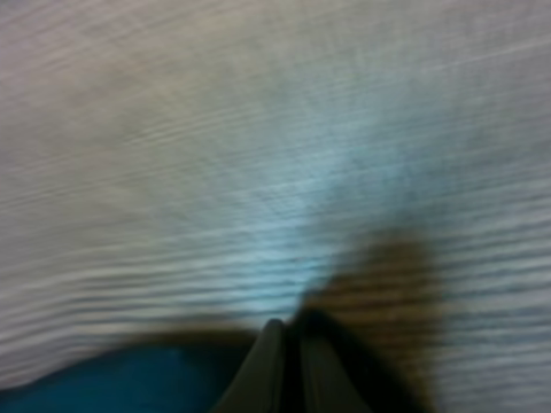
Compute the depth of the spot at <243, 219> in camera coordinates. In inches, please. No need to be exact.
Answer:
Roughly 5 inches.
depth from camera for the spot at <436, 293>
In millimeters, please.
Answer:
About 116 millimeters from the camera.
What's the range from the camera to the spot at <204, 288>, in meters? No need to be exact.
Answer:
Estimated at 0.13 meters.
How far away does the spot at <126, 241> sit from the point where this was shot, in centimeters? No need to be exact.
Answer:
Roughly 14 centimeters.
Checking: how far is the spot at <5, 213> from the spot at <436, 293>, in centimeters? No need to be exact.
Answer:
I'd say 17 centimeters.
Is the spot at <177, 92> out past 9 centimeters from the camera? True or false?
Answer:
True.
